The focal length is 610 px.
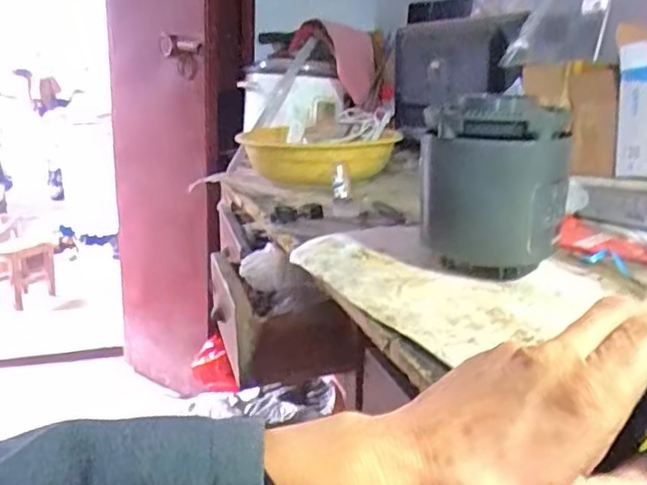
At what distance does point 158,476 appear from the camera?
236 millimetres

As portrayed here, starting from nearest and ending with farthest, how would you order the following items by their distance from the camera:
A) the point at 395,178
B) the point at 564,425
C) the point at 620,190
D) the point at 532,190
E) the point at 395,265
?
the point at 564,425 → the point at 532,190 → the point at 395,265 → the point at 620,190 → the point at 395,178

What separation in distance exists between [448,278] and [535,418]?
1.618ft

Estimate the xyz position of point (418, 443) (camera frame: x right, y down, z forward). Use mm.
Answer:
(38, 80, 245)

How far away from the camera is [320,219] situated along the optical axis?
3.389 ft

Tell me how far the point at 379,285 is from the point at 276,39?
1.54m

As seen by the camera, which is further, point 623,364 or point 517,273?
point 517,273

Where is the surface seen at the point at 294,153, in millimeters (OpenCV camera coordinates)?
(-58, -176, 1217)

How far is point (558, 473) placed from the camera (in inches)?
8.96

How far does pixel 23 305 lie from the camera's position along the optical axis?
2615mm

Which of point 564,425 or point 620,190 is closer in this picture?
point 564,425

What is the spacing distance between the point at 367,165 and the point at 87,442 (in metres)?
1.06

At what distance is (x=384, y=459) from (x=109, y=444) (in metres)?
0.11

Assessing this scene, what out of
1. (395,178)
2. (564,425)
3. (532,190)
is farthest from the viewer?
(395,178)

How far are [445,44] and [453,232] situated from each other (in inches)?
31.02

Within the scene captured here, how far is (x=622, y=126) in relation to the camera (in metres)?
0.91

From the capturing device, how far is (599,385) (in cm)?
23.6

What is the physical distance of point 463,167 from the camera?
0.70m

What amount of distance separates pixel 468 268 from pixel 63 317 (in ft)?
7.86

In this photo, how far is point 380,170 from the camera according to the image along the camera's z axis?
4.256ft

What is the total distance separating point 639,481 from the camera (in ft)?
0.79

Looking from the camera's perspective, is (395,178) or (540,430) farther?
(395,178)

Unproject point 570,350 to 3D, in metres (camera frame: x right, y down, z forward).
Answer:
(0.104, 0.046, 0.257)
